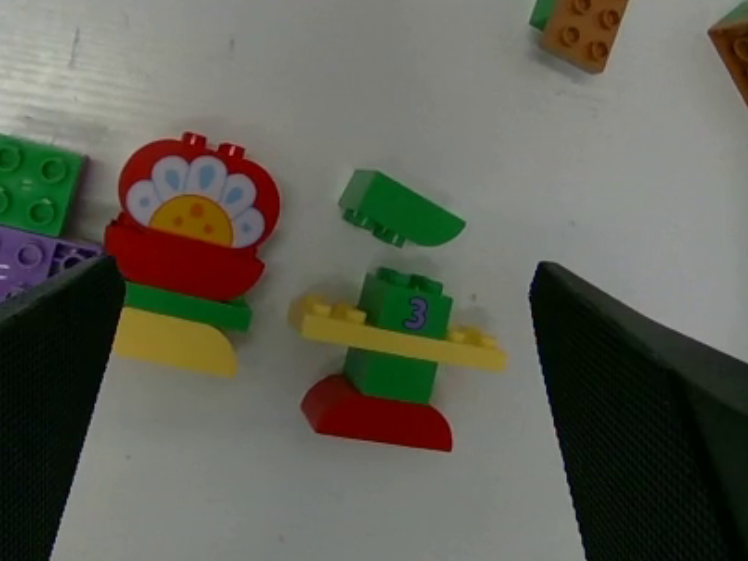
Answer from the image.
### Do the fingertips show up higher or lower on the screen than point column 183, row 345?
higher

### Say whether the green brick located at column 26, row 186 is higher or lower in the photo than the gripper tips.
higher

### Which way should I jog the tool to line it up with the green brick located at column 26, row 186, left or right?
left

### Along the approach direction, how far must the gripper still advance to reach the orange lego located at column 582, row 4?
approximately 195 mm

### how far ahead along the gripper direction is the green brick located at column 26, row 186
approximately 83 mm

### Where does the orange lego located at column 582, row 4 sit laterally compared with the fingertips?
right by 109 mm

